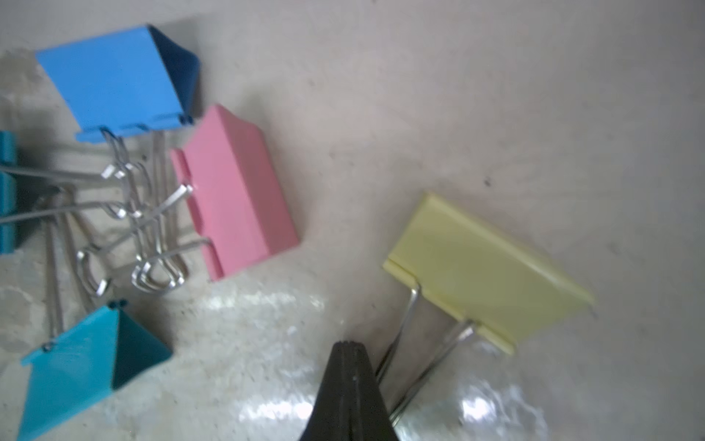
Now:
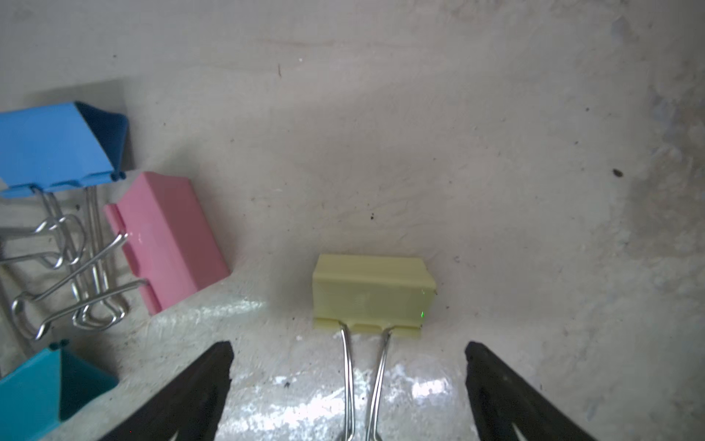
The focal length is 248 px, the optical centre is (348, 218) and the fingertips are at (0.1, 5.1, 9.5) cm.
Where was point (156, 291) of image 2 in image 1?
[219, 254]
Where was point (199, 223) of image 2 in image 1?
[271, 178]
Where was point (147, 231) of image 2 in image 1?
[214, 182]
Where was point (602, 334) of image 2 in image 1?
out of view
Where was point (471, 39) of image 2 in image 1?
out of view
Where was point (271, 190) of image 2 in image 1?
[355, 144]
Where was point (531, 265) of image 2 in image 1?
out of view
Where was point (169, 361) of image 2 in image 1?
[226, 339]
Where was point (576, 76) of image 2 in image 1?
out of view
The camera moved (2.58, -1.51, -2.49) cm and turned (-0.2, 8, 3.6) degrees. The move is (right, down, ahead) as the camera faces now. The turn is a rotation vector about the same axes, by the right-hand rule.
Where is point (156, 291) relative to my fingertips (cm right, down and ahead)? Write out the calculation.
Match in image 1: (219, 254)
Lens distortion: small, but non-square pixels can throw off triangulation
Estimated depth ≈ 11.1 cm
Right of the camera ≈ -8.6 cm
Down from the camera ≈ 3.1 cm
Offset = (right, down, depth) − fingertips = (-8.6, 3.1, 11.1) − (0.1, 5.1, 9.5) = (-8.7, -2.0, 1.6) cm
Between the fingers? no
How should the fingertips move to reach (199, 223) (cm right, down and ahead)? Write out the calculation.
Match in image 1: (271, 178)
Lens distortion: small
With the camera's turn undone = (271, 178) rotated by (0.2, -8, -3.6) degrees = (228, 181)
Shift in y = 181 − 223 = -42 px
Pixels from centre = 181 − 218 = -37 px
Depth = (focal length × move down − pixels from centre × move ahead) / shift = (248 × (-1.51) − (-37) × (-2.49)) / (-42) = (-374.48 − 92.13) / (-42) = -466.61 / (-42) = 11.1 cm
Right of the camera = (x − centre x) × depth / focal length = (199 − 348) × 11.1 / 248 = -6.7 cm
Down from the camera = (y − centre y) × depth / focal length = (223 − 218) × 11.1 / 248 = 0.2 cm
Offset = (right, down, depth) − fingertips = (-6.7, 0.2, 11.1) − (0.1, 5.1, 9.5) = (-6.8, -4.9, 1.6) cm
Between the fingers? no
